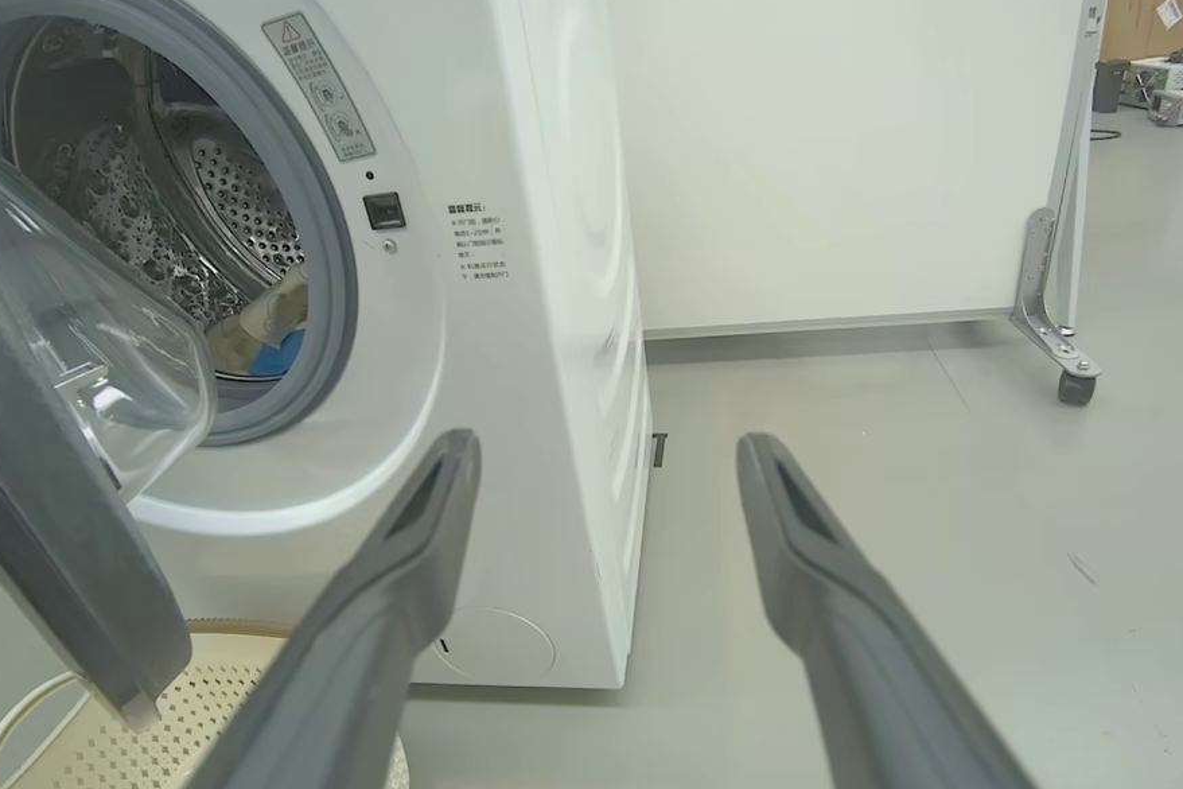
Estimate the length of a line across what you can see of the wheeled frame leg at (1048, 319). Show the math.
Physical span ≈ 24.7 cm
Endpoints: (1025, 240), (1073, 404)
Span in the image = √((1073 - 1025)² + (404 - 240)²) = 171 px
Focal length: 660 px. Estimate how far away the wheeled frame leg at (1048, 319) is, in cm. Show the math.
Depth = focal length · physical span / span in the image = 660 · 24.7 / 171 = 95.3 cm
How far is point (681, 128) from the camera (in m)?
0.905
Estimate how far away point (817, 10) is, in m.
0.811
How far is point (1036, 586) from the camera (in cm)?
66.7
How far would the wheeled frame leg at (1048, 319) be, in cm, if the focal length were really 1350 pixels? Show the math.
Depth = focal length · physical span / span in the image = 1350 · 24.7 / 171 = 195.0 cm
